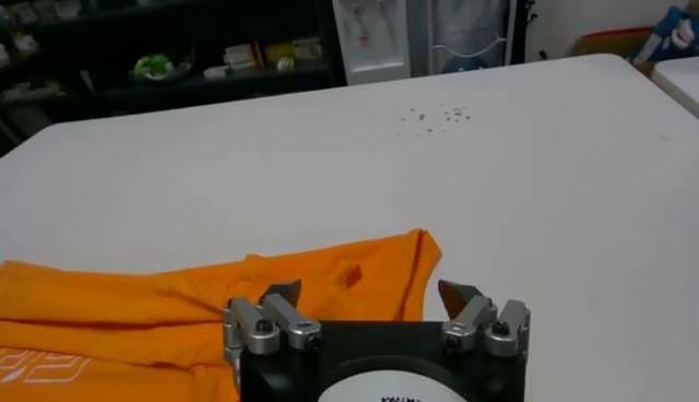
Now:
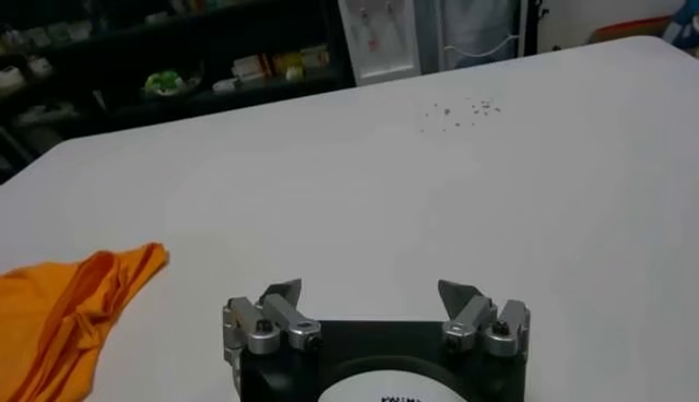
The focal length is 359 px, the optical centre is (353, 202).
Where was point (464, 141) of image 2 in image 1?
[434, 147]
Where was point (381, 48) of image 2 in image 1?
[372, 44]
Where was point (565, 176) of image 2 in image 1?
[518, 184]
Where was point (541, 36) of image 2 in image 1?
[528, 40]
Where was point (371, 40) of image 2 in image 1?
[363, 36]
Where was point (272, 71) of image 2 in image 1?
[264, 61]
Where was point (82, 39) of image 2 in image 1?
[70, 18]
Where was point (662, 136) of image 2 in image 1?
[607, 151]
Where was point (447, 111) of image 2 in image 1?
[424, 117]
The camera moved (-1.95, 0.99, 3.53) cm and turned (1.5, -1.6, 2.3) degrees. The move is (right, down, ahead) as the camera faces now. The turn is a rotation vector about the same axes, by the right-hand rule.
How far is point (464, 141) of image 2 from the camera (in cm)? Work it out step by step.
Match in image 1: (434, 147)
Lens distortion: small
With the camera's turn undone = (434, 147) rotated by (-1.5, 1.6, -2.3) degrees = (442, 153)
Parallax in x = 442 - 464 = -22 px
Pixels from centre = 442 - 353 = 89 px
Depth = (focal length * move right - pixels from centre * move ahead) / parallax = (359 * (-1.95) - 89 * 3.53) / (-22) = (-700.05 - 314.17) / (-22) = -1014.22 / (-22) = 46.1 cm
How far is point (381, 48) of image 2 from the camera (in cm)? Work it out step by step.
Match in image 1: (372, 44)
Lens distortion: small
With the camera's turn undone = (372, 44) rotated by (-1.5, 1.6, -2.3) degrees = (376, 54)
Parallax in y = 54 - 48 = 6 px, too small to triangulate
Depth: about 156.4 cm
